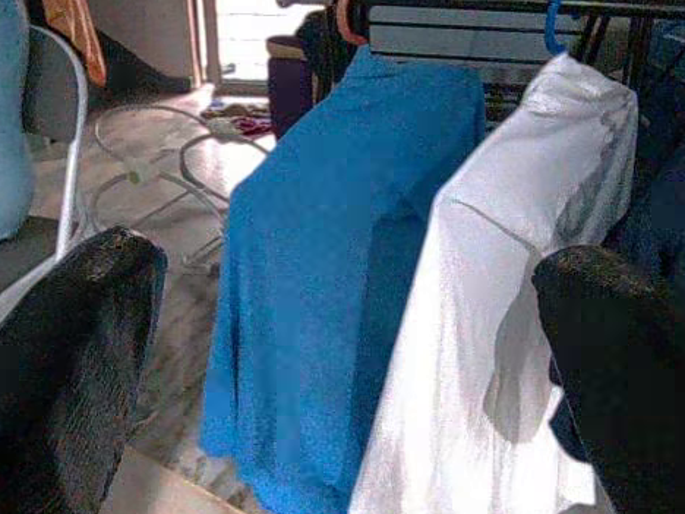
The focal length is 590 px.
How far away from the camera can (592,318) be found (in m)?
0.090

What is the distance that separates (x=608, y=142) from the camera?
490 mm

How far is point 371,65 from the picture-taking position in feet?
1.898

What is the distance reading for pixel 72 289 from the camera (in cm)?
7.7

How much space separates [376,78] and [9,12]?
0.650m

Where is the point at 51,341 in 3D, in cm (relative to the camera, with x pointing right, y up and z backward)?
(-3.3, -1.0, -6.6)

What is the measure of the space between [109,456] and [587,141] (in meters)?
0.482

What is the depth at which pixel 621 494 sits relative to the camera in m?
0.085

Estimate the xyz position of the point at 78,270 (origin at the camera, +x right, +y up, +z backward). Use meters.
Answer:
(-0.037, -0.002, -0.081)

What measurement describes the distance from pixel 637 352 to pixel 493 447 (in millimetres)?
470

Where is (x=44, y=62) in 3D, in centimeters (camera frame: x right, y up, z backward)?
(-48.2, 31.5, -91.9)

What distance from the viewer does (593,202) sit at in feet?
1.628

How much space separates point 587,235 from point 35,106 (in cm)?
85.2

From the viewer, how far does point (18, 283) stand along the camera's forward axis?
0.853 m

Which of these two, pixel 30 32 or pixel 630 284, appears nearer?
pixel 630 284

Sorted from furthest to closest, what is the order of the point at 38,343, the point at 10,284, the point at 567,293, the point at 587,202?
the point at 10,284
the point at 587,202
the point at 567,293
the point at 38,343

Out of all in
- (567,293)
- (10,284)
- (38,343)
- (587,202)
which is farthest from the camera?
(10,284)

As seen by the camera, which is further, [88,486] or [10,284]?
[10,284]

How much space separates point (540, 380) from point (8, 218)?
0.833m

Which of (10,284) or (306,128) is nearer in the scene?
(306,128)

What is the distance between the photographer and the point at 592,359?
0.301 feet

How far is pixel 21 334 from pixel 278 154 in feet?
1.548

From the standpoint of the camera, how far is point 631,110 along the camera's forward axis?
498mm
